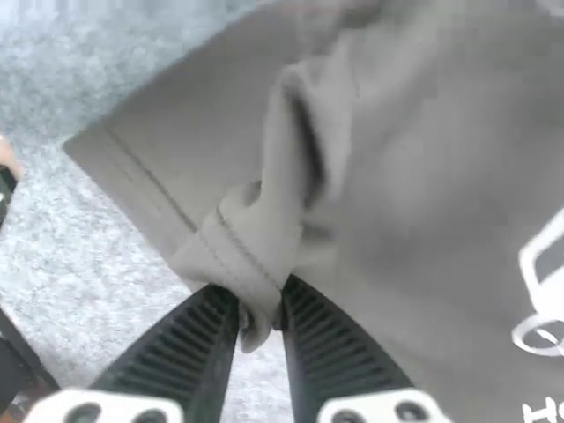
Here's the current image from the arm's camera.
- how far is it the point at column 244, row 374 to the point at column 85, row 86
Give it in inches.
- roughly 6.5 inches
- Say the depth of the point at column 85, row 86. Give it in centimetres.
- Estimated at 15.0 centimetres.
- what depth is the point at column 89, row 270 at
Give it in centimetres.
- 19.2 centimetres or so.
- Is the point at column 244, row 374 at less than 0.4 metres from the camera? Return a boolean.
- True
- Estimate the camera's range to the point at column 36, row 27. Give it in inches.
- Estimated at 5.5 inches.
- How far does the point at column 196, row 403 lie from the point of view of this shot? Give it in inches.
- Somewhere near 3.1 inches.
